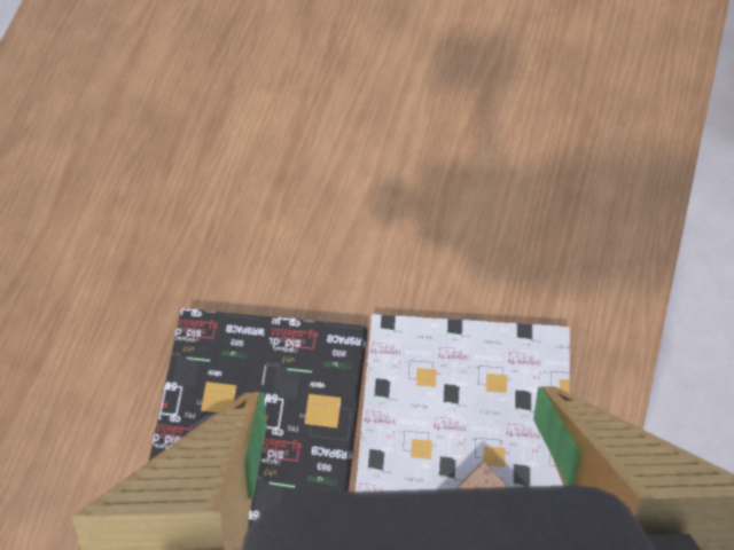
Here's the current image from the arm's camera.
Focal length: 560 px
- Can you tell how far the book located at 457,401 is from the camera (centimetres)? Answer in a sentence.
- The book located at 457,401 is at a depth of 40.7 centimetres.
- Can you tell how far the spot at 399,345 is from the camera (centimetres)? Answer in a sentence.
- The spot at 399,345 is at a depth of 42.5 centimetres.
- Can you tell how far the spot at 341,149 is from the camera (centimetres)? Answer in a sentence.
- The spot at 341,149 is at a depth of 49.5 centimetres.
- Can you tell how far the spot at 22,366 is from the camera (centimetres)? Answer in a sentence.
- The spot at 22,366 is at a depth of 48.3 centimetres.
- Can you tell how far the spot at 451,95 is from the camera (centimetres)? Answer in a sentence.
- The spot at 451,95 is at a depth of 49.3 centimetres.
